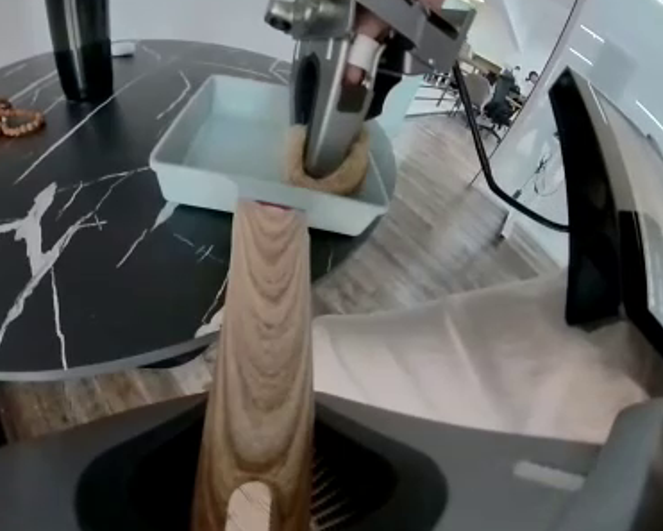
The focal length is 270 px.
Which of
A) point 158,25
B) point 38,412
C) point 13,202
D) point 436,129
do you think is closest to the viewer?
point 13,202

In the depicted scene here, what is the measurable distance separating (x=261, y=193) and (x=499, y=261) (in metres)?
1.956

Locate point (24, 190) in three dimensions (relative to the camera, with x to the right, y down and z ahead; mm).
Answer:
(-227, -59, 114)

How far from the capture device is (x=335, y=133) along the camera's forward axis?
0.592ft

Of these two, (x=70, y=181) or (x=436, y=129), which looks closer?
(x=70, y=181)

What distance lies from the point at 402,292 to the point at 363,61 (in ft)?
3.723

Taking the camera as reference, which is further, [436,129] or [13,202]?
[436,129]

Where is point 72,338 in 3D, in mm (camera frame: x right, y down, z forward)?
(-122, 38, 89)

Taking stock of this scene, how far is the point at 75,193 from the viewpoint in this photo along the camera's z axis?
133mm

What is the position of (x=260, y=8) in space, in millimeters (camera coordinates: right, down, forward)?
(-210, -1037, 802)

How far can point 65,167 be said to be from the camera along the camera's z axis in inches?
5.55

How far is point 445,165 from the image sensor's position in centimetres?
243.1

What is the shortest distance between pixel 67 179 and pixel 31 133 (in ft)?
0.397

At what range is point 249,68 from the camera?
42.0 cm

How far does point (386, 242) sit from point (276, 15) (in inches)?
50.61

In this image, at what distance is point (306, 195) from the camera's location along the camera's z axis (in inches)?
6.32

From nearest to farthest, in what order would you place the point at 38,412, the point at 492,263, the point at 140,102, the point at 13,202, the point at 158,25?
the point at 13,202, the point at 140,102, the point at 38,412, the point at 158,25, the point at 492,263

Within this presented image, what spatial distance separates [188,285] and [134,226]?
0.059m

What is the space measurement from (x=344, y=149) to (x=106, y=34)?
322mm

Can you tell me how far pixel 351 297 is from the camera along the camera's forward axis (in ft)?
3.569

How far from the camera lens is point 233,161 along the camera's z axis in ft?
0.696

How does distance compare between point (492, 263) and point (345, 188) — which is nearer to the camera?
point (345, 188)

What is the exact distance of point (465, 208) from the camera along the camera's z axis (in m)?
2.015
